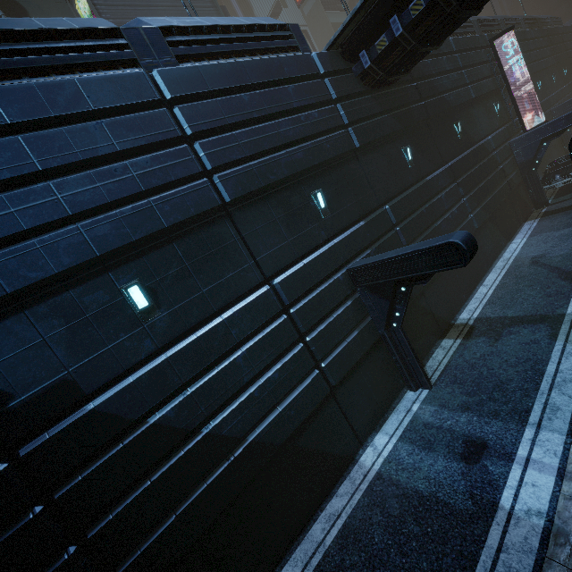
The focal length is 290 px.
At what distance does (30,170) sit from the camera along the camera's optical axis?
17.7 ft

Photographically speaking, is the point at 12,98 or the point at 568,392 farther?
the point at 568,392

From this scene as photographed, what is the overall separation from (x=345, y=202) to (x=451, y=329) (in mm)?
7138

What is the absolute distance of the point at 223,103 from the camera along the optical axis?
25.7 feet

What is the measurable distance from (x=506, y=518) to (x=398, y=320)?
4964mm

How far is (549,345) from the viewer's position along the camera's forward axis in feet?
28.8

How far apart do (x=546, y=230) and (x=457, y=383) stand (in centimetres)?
1275

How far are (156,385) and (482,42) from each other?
27038mm

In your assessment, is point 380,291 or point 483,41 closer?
point 380,291

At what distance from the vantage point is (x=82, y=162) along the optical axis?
5.89 metres

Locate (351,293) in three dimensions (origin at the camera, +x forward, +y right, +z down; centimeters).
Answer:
(960, 221, 26)

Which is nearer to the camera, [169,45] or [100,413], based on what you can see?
[100,413]

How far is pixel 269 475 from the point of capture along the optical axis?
23.6 ft

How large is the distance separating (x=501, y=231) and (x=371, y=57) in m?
12.5

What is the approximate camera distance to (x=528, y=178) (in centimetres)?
1884

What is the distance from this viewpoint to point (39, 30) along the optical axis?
6199mm

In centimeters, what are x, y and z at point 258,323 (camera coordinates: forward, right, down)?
(742, -71, 99)

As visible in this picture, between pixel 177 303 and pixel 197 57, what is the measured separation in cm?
733

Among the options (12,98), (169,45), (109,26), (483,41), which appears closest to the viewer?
(12,98)

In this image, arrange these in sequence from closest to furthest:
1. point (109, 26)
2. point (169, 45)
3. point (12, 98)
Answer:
point (12, 98)
point (109, 26)
point (169, 45)

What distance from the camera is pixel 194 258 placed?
700 cm

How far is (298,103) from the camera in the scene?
30.5ft

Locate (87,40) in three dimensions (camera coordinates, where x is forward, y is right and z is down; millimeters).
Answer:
(6699, -4658, -5747)
